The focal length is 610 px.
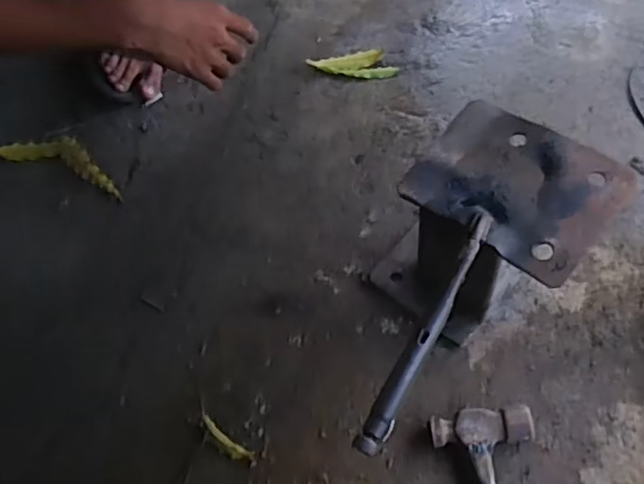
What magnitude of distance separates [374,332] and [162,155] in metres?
0.40

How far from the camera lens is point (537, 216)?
0.50 m

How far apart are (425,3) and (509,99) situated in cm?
22.9

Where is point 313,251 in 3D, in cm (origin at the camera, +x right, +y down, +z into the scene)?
(-1.1, 1.2, 77.2)

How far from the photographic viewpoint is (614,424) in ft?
2.07

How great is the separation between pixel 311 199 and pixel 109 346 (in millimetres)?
307

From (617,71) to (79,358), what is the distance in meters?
0.83

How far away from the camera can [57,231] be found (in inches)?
32.17

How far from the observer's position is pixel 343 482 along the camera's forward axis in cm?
63.2

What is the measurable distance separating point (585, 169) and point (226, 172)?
49.0 centimetres

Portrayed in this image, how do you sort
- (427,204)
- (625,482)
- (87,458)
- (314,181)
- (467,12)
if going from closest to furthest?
(427,204)
(625,482)
(87,458)
(314,181)
(467,12)

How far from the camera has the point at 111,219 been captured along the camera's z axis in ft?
2.68

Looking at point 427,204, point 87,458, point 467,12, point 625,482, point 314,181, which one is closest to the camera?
point 427,204

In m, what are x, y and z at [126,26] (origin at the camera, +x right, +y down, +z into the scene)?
(-0.189, -0.208, 0.603)

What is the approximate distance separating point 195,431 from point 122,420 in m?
0.08

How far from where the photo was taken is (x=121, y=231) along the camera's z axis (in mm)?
804

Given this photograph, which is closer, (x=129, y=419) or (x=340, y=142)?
(x=129, y=419)

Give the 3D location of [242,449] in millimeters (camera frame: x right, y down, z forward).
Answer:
(-84, 221, 658)

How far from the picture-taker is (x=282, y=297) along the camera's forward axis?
748 mm

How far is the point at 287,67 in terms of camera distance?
3.037ft

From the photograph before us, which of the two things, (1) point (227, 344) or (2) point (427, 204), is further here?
(1) point (227, 344)

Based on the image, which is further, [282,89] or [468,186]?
[282,89]

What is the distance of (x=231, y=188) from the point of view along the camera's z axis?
0.83 metres
